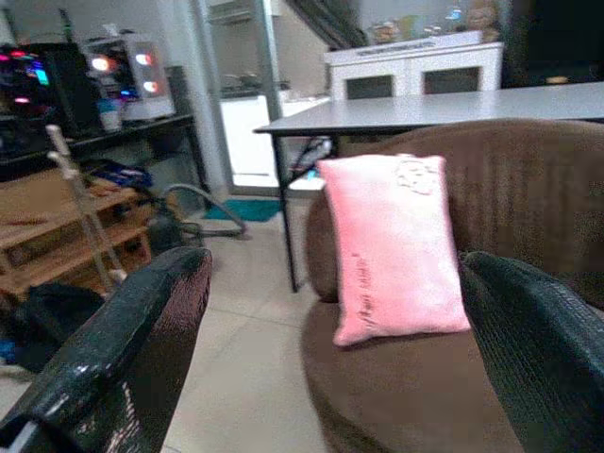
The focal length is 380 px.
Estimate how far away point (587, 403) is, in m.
0.059
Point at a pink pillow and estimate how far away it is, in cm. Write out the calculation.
Pixel: (393, 245)
Endpoints: (378, 155), (401, 335)
Size in the image = sqrt((401 - 378)^2 + (335 - 155)^2) = 181 px
Physical size ≈ 36.8 cm
Depth = focal length * physical size / size in the image = 380 * 36.8 / 181 = 77.3 cm
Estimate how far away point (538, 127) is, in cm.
87.8
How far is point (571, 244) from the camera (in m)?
0.812
